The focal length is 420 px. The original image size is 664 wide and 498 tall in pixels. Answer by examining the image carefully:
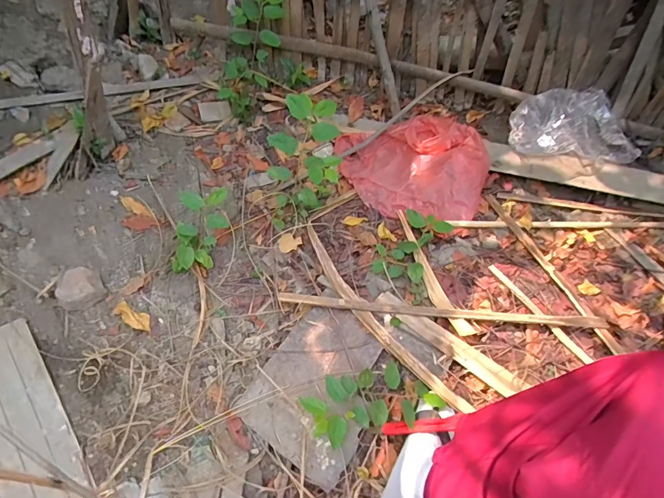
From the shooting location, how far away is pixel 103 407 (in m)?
0.71

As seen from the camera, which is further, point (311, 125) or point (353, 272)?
point (311, 125)

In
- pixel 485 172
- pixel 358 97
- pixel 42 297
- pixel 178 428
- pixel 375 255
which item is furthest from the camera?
pixel 358 97

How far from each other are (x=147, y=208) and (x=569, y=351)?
957 millimetres

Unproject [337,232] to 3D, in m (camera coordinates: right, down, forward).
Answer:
(0.012, -0.040, 0.999)

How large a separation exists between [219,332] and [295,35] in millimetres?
892

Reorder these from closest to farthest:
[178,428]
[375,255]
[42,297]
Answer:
[178,428]
[42,297]
[375,255]

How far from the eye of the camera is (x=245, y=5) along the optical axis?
1186 mm

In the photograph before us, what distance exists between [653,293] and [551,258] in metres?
0.24

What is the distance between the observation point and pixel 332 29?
1.18m

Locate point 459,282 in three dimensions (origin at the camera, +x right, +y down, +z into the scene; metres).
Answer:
(0.288, 0.075, 0.944)

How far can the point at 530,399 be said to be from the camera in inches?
21.98

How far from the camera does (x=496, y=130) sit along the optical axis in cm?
124.9

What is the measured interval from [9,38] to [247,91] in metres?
0.62

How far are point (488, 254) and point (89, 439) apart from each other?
888mm

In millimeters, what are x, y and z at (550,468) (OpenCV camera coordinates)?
(228, 229, 438)

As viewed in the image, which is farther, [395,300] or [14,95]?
[14,95]

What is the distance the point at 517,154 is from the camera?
1.10 meters

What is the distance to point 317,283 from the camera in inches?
35.34

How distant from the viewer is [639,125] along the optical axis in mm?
1168

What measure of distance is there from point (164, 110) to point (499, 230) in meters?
0.94

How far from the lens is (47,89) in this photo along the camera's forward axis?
1052 millimetres
